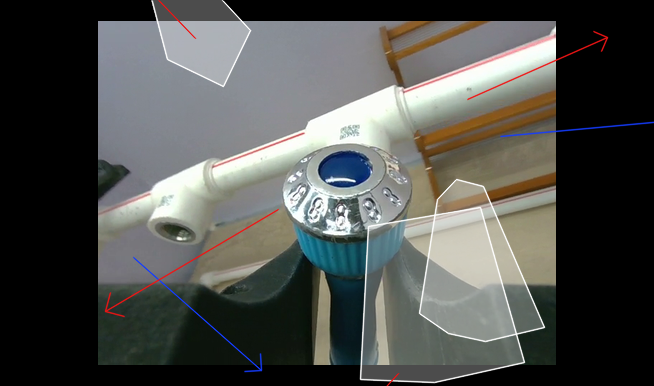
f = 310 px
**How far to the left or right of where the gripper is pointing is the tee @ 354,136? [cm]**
right by 0.1

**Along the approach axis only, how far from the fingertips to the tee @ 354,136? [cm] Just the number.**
4.8

